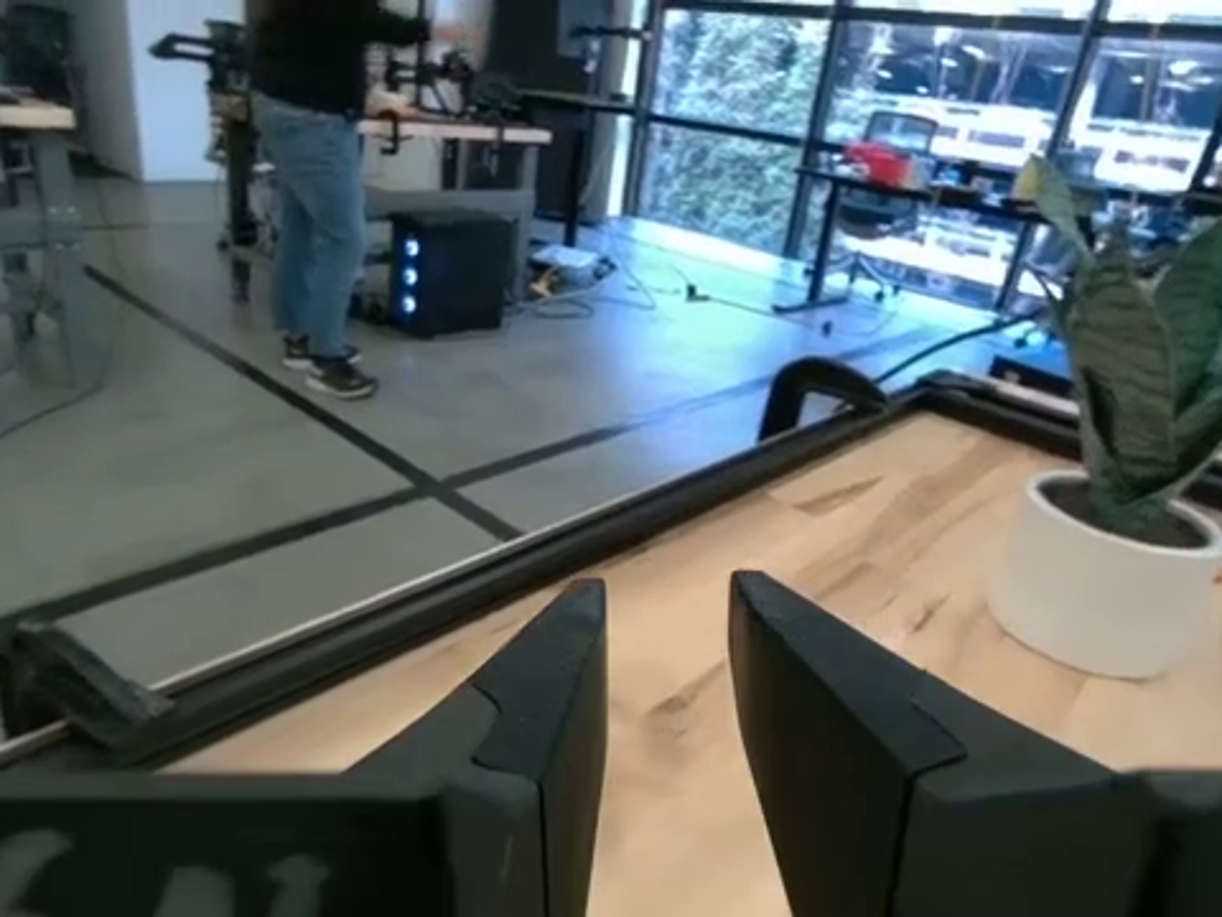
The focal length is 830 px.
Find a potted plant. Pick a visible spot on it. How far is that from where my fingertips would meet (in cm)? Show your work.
Where the fingertips would meet: at (665, 612), depth ~ 11.0 cm
Potted plant: at (1103, 584), depth ~ 40.6 cm
Forward = object depth - fingertip depth = 40.6 - 11.0 = 29.6 cm
Right of the fingertips ~ 24.5 cm
Down from the fingertips ~ 3.9 cm
Total distance = sqrt(forward**2 + right**2 + down**2) = sqrt(29.6**2 + 24.5**2 + 3.9**2) = 38.6 cm
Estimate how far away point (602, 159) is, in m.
5.400
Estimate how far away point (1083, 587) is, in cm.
41.3
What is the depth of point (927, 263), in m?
4.638
